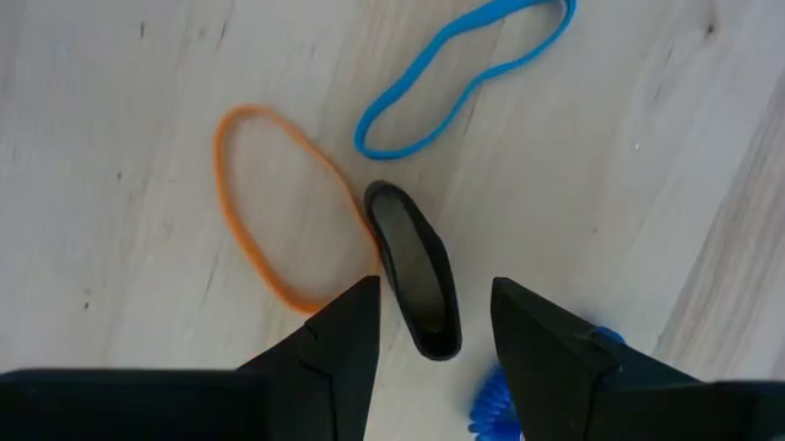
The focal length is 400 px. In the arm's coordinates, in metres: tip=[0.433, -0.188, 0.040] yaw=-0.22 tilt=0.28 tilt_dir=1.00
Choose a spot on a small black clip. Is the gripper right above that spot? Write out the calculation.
Small black clip: pixel (411, 276)
Spot straight below the gripper: (420, 276)
Offset right in the picture ~ -0.003 m
Offset up in the picture ~ 0.000 m
Picture right, in the arm's axes = (cos(yaw), sin(yaw)) = (cos(-0.22), sin(-0.22)) = (0.976, -0.218)
Picture up, in the arm's axes = (-sin(yaw), cos(yaw)) = (0.218, 0.976)
Move = offset right * picture right + offset up * picture up = -0.003 * (0.976, -0.218) + 0.000 * (0.218, 0.976) = (-0.003, 0.001) m
Target = tip + move = (0.433, -0.188) + (-0.003, 0.001) = (0.430, -0.187) m
Distance to move = sqrt((-0.003)**2 + 0.001**2) = 0.003 m
Lined up (within 0.02 m)? 0.003 < 0.02, so yes
